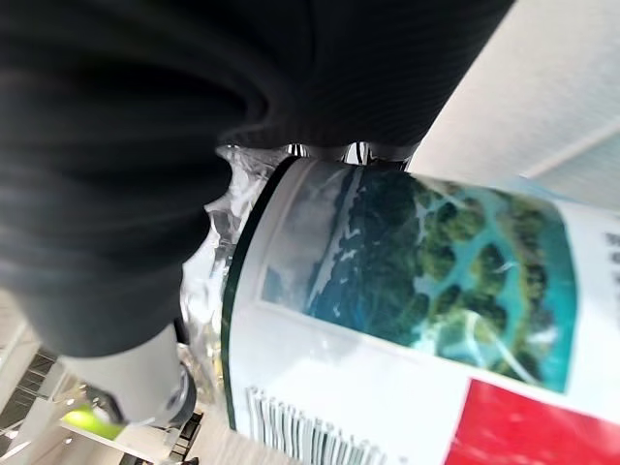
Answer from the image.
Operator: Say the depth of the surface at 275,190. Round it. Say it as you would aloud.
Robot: Three inches.
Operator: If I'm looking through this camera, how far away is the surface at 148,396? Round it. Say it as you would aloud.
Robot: Three inches.
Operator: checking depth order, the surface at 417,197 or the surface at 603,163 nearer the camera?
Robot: The surface at 417,197.
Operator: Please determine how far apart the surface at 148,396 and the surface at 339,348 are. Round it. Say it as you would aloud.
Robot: Two inches.
